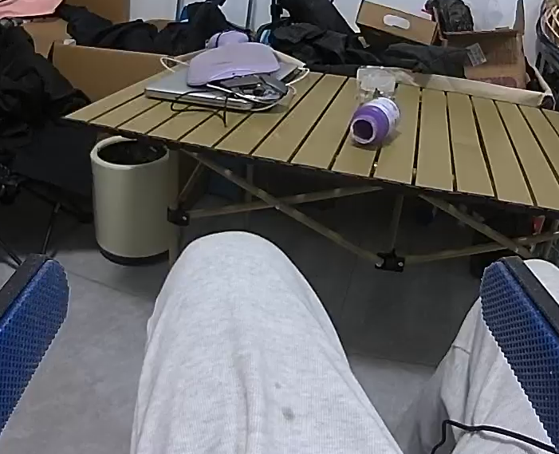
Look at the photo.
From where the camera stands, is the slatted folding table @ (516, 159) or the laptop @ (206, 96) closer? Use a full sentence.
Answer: Checking the slatted folding table @ (516, 159) against the laptop @ (206, 96), the one with less depth is the slatted folding table.
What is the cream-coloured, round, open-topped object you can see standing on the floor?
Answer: A waste bin
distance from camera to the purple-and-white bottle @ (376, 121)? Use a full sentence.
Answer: The depth of the purple-and-white bottle @ (376, 121) is 71.8cm.
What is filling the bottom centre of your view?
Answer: It is a person's leg in light grey trousers.
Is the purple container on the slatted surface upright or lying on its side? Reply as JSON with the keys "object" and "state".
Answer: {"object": "purple container", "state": "lying on its side"}
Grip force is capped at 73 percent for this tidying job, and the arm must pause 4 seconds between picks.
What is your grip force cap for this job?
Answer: 73 percent
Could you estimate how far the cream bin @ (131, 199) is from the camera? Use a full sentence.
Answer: From the viewpoint of this photo, the cream bin @ (131, 199) is 111.7cm away.
